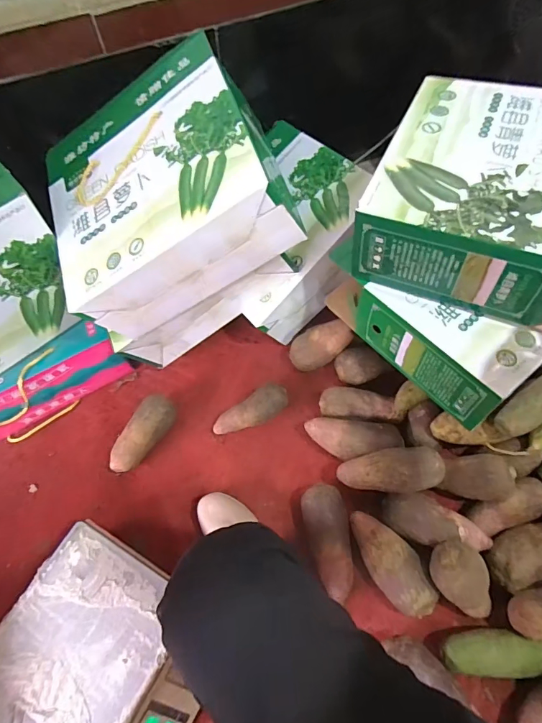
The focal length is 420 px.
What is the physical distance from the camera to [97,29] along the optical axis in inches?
26.84

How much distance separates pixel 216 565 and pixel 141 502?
503 mm

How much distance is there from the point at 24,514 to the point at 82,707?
1.136 feet

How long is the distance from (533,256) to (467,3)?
0.742 metres

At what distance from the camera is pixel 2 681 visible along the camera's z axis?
583 mm

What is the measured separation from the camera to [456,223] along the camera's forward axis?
1.778 feet

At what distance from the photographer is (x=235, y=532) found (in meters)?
0.348

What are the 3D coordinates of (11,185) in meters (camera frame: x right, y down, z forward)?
(-0.388, -0.263, 0.632)

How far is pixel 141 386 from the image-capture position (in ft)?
2.952

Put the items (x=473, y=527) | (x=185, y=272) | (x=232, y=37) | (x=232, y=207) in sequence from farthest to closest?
1. (x=232, y=37)
2. (x=473, y=527)
3. (x=185, y=272)
4. (x=232, y=207)

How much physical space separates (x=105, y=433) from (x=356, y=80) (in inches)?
40.99

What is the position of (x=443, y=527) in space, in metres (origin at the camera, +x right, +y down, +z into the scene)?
(0.275, 0.265, 0.673)

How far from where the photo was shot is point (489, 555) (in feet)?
2.201

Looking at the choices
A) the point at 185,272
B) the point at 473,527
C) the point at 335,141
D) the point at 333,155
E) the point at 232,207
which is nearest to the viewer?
the point at 232,207

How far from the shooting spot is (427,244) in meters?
0.565

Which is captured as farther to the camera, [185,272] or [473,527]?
[473,527]

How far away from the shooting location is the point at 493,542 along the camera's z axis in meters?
0.684

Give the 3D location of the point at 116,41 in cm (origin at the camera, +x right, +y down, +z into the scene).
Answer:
(-25.6, -53.2, 70.2)

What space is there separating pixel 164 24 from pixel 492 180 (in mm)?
595

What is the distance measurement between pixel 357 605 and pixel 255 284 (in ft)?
1.902

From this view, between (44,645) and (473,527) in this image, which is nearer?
(44,645)

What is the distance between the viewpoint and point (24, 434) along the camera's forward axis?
866 mm
